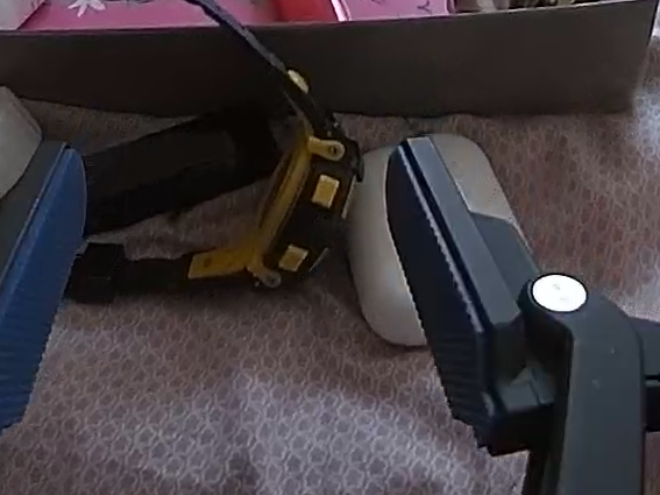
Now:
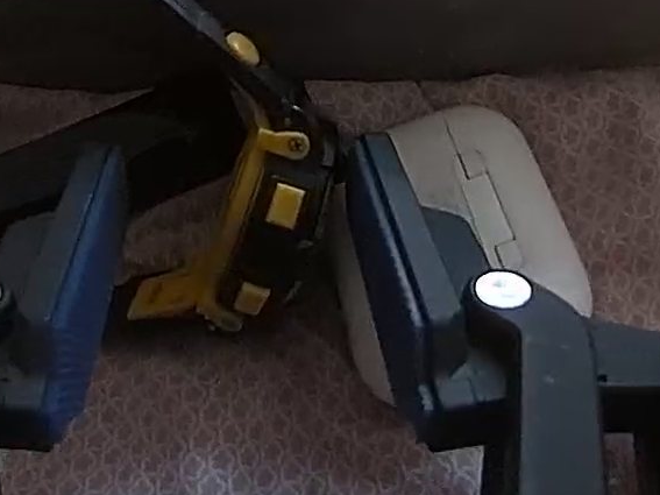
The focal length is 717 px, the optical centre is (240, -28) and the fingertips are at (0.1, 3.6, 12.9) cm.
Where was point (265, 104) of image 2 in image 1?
[313, 121]
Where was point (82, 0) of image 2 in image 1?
[146, 43]
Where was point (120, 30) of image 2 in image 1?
[180, 69]
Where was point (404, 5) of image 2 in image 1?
[398, 60]
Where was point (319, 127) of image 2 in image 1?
[347, 140]
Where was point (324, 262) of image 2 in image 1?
[341, 238]
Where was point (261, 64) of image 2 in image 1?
[310, 94]
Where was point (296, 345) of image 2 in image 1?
[314, 302]
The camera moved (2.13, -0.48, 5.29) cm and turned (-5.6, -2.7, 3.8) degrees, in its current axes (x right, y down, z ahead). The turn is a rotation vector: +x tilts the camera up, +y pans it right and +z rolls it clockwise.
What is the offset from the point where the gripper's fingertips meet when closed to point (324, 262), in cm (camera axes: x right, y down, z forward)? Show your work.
Same point in image 1: (341, 238)
Lens distortion: large, but it has little effect on this depth
With the camera's turn undone = (341, 238) rotated by (5.6, 2.7, -3.8) degrees = (387, 155)
Disparity in y = 155 − 262 = -107 px
Pixels from centre = 155 − (-28) = 183 px
Depth = (focal length × move down − pixels from centre × move ahead) / disparity = (717 × (-0.48) − 183 × 5.29) / (-107) = (-344.16 − 968.07) / (-107) = -1312.23 / (-107) = 12.3 cm
Right of the camera ≈ 1.5 cm
Down from the camera ≈ 5.3 cm
Offset = (right, down, depth) − fingertips = (1.5, 5.3, 12.3) − (0.1, 3.6, 12.9) = (1.4, 1.7, -0.6) cm
Between the fingers? maybe
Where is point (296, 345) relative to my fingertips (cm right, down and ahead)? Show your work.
Same point in image 1: (314, 302)
Lens distortion: large, but it has little effect on this depth
With the camera's turn undone = (314, 302) rotated by (5.6, 2.7, -3.8) degrees = (364, 216)
Disparity in y = 216 − 345 = -129 px
Pixels from centre = 216 − (-28) = 244 px
Depth = (focal length × move down − pixels from centre × move ahead) / disparity = (717 × (-0.48) − 244 × 5.29) / (-129) = (-344.16 − 1290.76) / (-129) = -1634.92 / (-129) = 12.7 cm
Right of the camera ≈ 1.1 cm
Down from the camera ≈ 7.4 cm
Offset = (right, down, depth) − fingertips = (1.1, 7.4, 12.7) − (0.1, 3.6, 12.9) = (1.0, 3.8, -0.2) cm
Between the fingers? no
